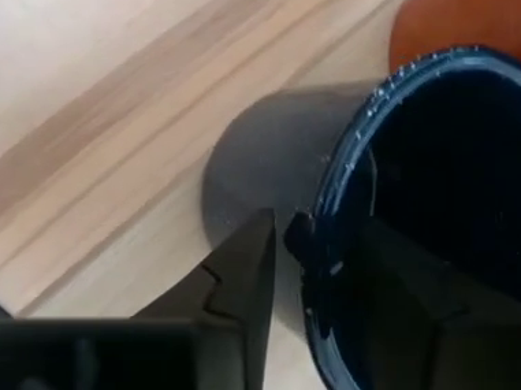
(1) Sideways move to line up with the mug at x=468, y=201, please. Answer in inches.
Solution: 2.2 in to the right.
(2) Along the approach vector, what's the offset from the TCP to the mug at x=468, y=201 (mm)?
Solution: Around 40 mm.
